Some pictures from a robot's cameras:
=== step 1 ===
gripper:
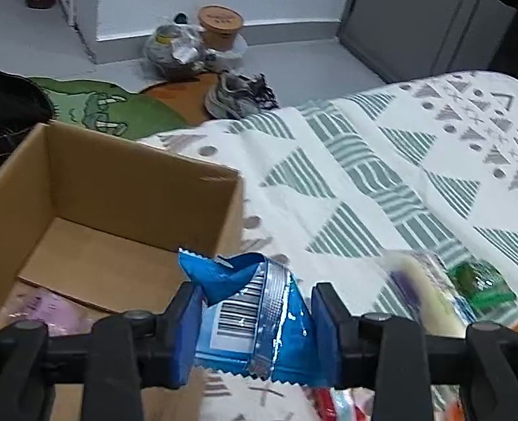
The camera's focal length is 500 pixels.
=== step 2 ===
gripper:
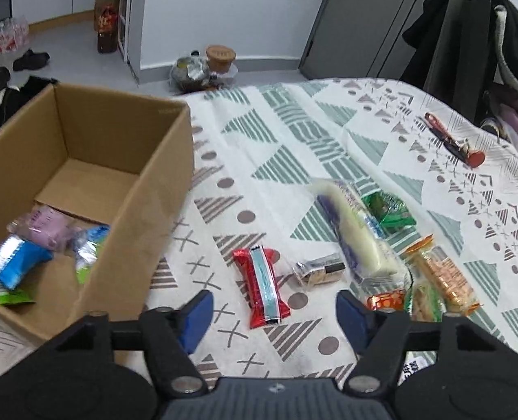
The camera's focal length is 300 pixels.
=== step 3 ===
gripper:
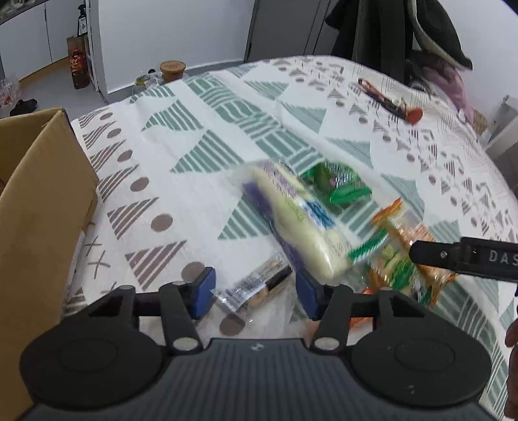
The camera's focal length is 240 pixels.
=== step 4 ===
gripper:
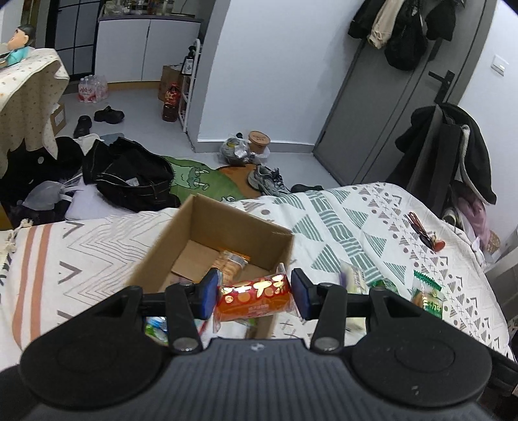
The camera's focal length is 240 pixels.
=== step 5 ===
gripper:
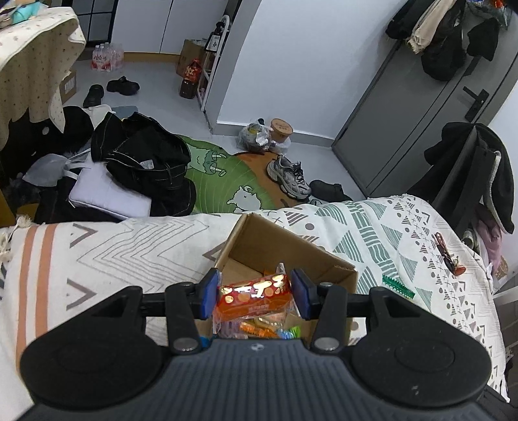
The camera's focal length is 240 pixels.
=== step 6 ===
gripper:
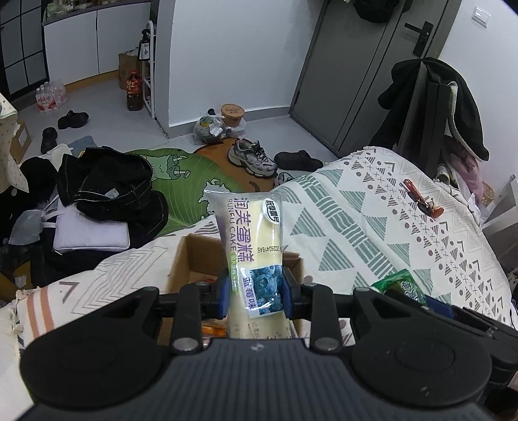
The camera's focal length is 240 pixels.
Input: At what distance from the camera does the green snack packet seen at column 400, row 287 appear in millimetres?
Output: Looks like 182 millimeters.
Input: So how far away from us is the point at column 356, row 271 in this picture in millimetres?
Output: 414 millimeters, roughly.
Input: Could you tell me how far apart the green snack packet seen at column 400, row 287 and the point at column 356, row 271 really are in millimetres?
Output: The distance is about 243 millimeters.
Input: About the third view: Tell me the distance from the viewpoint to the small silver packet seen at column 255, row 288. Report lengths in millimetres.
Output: That's 145 millimeters.
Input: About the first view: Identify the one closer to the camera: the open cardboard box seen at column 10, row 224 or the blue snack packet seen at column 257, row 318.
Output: The blue snack packet sits closer.
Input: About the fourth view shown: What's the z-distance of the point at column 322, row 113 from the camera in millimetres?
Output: I'd estimate 1584 millimeters.
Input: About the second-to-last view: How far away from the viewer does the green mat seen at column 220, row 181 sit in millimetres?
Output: I'd estimate 1084 millimeters.
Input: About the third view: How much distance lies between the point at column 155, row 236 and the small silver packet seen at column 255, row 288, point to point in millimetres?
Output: Best guess: 87 millimeters.
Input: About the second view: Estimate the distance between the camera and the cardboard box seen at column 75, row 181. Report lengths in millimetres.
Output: The depth is 277 millimeters.
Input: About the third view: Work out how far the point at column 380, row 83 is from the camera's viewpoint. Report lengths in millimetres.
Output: That's 442 millimeters.
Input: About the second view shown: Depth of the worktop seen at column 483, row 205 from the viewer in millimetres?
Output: I'd say 405 millimeters.
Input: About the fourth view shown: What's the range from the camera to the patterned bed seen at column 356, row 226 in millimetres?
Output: Maybe 528 millimeters.
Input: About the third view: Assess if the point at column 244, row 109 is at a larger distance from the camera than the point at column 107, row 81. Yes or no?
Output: No.
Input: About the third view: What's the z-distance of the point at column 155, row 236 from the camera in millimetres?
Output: That's 173 millimeters.
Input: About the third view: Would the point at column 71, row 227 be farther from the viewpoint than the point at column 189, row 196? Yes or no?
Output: No.
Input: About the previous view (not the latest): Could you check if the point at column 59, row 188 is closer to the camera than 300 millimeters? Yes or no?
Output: No.
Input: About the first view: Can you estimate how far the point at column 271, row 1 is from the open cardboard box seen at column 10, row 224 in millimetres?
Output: 1436 millimeters or so.
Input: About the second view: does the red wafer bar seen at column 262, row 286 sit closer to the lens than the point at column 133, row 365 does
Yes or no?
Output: No.
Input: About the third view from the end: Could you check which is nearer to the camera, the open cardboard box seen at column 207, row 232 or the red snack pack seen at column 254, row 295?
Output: The red snack pack.
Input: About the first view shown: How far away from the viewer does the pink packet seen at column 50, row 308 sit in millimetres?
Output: Looks like 307 millimeters.
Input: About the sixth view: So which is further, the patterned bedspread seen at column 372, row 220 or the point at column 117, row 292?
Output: The patterned bedspread seen at column 372, row 220 lies farther out.
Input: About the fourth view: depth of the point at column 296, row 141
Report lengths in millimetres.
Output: Around 1689 millimeters.
